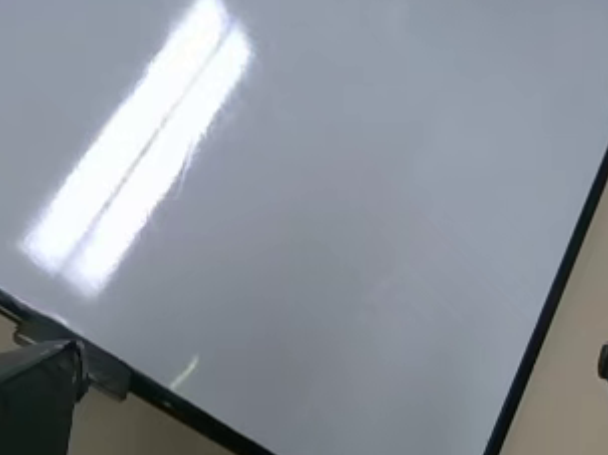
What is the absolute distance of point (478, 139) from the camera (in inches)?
10.30

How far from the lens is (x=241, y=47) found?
9.31 inches

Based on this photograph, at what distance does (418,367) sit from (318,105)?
84 mm

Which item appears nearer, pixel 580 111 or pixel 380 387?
pixel 380 387

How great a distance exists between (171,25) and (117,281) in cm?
7.7

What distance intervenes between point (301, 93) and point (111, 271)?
81 millimetres

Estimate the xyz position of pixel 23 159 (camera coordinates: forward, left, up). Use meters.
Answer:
(0.200, 0.071, 0.017)

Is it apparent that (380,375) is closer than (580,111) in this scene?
Yes

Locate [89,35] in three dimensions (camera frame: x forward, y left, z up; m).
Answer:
(0.218, 0.058, 0.052)

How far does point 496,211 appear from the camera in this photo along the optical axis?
0.835ft

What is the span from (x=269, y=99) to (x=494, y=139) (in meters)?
0.08

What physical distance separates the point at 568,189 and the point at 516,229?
0.092 feet

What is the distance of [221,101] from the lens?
22.8 cm

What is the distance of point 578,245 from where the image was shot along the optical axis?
261mm

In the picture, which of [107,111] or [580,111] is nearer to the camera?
[107,111]

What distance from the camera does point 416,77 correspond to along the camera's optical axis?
260 millimetres

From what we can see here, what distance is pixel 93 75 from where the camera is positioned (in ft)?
0.70

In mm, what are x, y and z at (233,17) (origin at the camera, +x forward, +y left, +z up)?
(238, 21, 62)

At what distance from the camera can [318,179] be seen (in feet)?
0.77

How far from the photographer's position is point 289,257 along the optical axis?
222 millimetres
